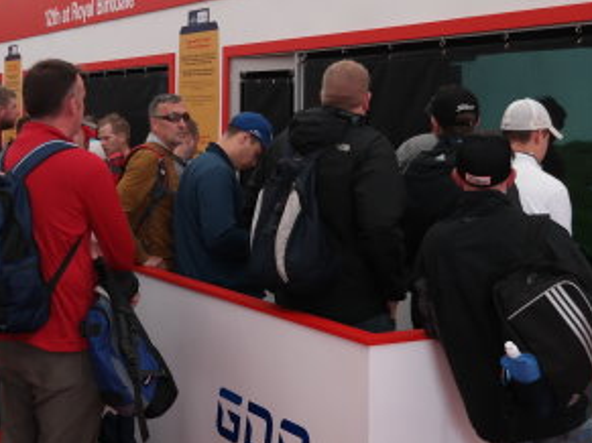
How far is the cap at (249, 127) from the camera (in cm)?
460.0
